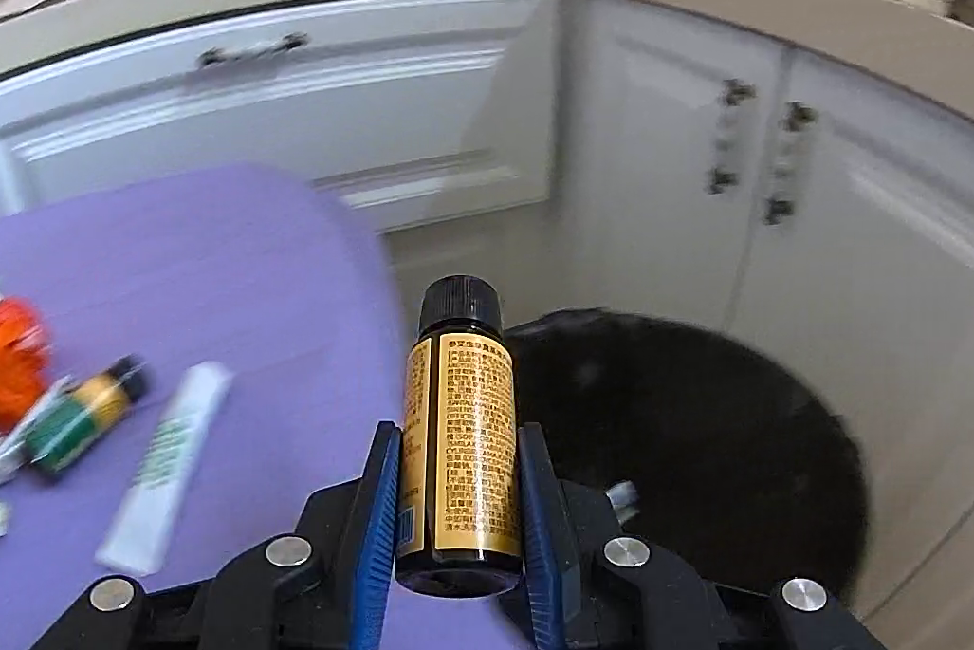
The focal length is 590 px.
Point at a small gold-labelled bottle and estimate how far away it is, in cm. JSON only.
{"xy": [464, 444], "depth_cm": 10.6}
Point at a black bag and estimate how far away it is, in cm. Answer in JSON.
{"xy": [706, 444], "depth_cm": 38.2}
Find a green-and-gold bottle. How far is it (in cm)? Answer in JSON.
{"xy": [89, 416], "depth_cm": 20.6}
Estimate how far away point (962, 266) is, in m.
0.314
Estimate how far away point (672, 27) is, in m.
0.548
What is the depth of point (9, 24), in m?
0.462
